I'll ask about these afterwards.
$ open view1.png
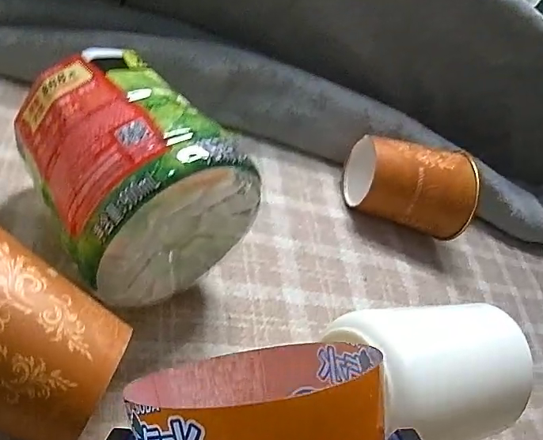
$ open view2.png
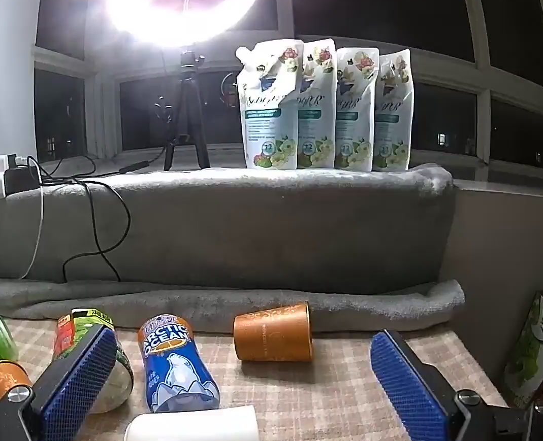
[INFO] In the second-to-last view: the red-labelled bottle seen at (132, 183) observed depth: 16cm
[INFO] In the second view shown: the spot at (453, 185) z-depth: 40cm
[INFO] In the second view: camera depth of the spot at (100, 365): 9cm
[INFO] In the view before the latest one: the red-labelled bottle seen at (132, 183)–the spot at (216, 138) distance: 4cm
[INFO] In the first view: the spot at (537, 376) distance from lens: 33cm
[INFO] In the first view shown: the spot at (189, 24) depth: 33cm
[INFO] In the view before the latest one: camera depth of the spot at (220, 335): 23cm
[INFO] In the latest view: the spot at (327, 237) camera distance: 41cm
